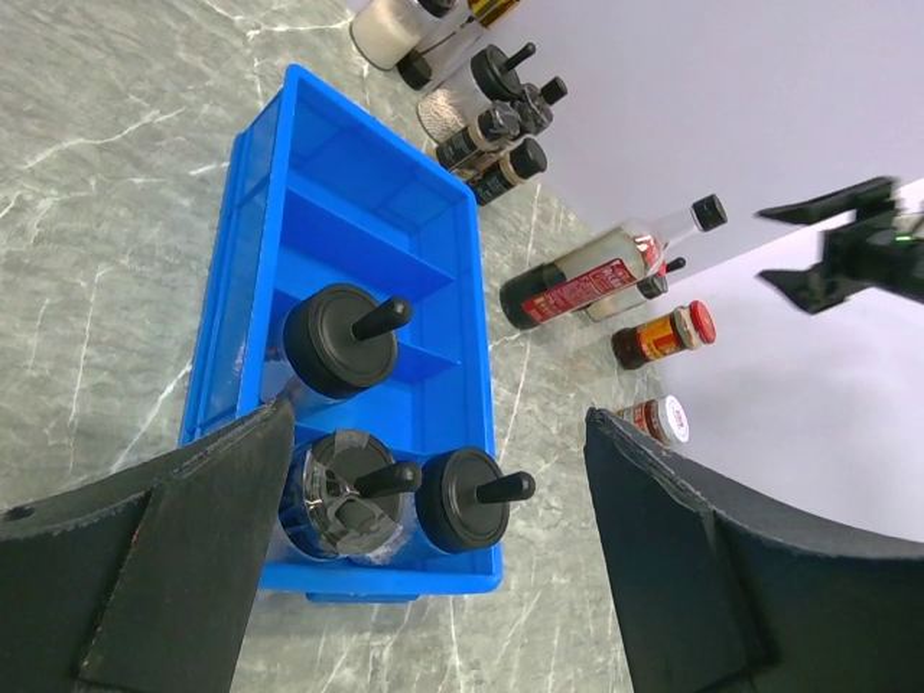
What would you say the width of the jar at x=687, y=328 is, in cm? My estimate is 5 cm.
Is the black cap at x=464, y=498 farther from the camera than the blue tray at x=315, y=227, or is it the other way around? The blue tray is further.
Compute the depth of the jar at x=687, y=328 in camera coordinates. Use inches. It's about 31 in away.
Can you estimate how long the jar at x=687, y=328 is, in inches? around 6 in
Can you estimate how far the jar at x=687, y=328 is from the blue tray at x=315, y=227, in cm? Around 55 cm, point to point.
